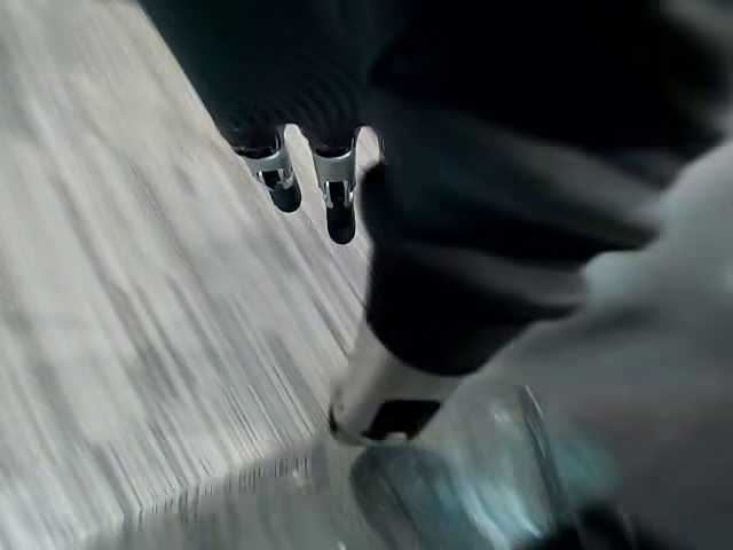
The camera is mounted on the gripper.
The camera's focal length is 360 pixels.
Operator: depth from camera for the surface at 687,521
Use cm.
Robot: Around 18.9 centimetres.
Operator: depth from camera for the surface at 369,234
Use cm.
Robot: Around 7.9 centimetres.
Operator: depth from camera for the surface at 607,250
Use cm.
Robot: Around 6.9 centimetres.
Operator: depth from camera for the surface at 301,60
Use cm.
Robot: Around 6.5 centimetres.
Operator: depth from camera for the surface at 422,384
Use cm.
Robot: Around 10.7 centimetres.
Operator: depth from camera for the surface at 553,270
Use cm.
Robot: Around 7.0 centimetres.
